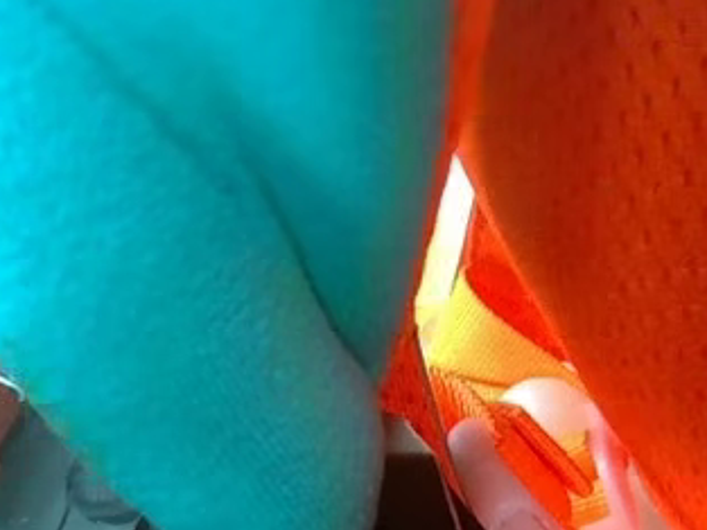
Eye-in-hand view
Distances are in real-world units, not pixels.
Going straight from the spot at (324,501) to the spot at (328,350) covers 1 centimetre.
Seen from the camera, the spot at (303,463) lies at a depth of 6 centimetres.
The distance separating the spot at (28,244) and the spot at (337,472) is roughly 3 centimetres.
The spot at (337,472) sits 6 centimetres from the camera.
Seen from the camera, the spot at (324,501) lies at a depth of 6 centimetres.
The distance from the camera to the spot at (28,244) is 5 centimetres.
